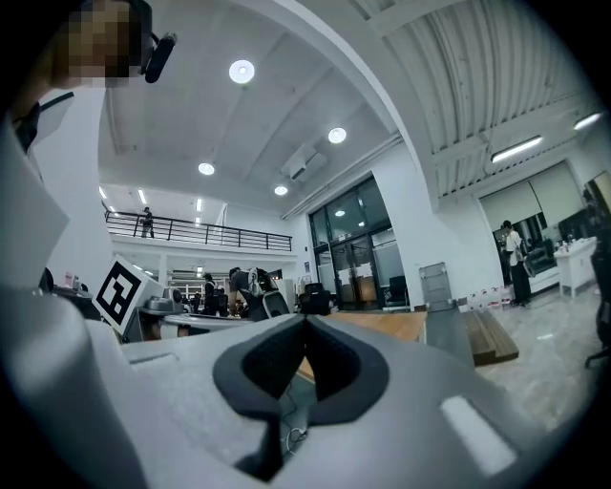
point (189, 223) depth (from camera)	15.0 feet.
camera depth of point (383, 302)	13.5 feet.
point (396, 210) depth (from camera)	12.3 feet.
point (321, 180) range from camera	18.9 feet.
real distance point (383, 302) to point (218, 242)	20.9 feet.
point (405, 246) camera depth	11.5 feet.
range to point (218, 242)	17.1 feet.
